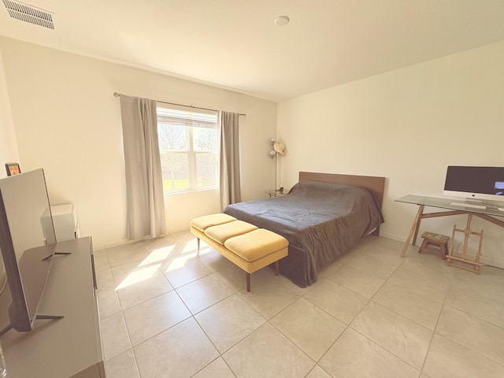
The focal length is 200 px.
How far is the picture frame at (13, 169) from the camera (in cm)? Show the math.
Endpoints: (5, 169), (20, 169)
Real size ~ 12.5 cm
Apparent size = 20 - 5 = 15 px
Distance = focal length * real size / apparent size = 200 * 12.5 / 15 = 166.7 cm
